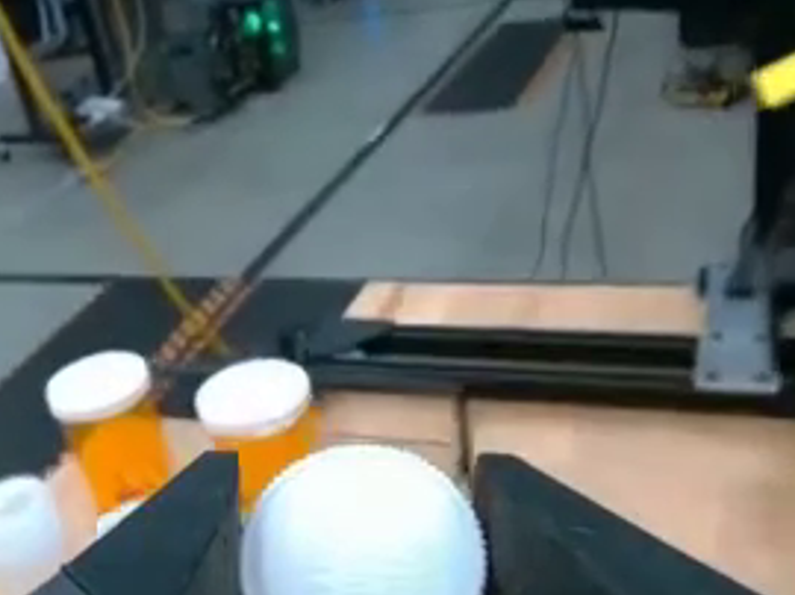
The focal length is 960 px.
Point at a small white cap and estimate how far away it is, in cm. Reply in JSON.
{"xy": [101, 384], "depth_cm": 41.0}
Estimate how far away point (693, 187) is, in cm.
291.7
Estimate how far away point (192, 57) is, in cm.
457.0
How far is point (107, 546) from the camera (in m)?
0.083
